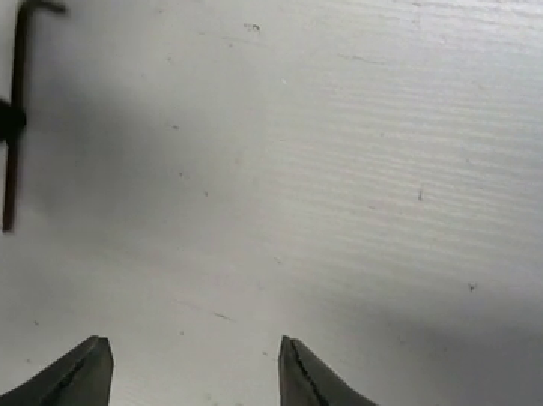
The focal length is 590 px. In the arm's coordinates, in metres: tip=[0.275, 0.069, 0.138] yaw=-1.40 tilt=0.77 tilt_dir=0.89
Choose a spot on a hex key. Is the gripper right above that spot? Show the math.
Hex key: pixel (33, 3)
Going straight down, the gripper lands at: (364, 241)
Gap right in the picture ≈ -0.186 m
Gap up in the picture ≈ 0.102 m
Picture right, in the arm's axes = (cos(yaw), sin(yaw)) = (cos(-1.40), sin(-1.40)) = (0.170, -0.985)
Picture up, in the arm's axes = (-sin(yaw), cos(yaw)) = (0.985, 0.170)
Move = gap right · picture right + gap up · picture up = -0.186 · (0.170, -0.985) + 0.102 · (0.985, 0.170) = (0.069, 0.201) m
Target = tip + move = (0.275, 0.069) + (0.069, 0.201) = (0.344, 0.270) m
Distance to move = √(0.069² + 0.201²) = 0.213 m
Lined up (within 0.02 m)? 0.213 ≥ 0.02, so no
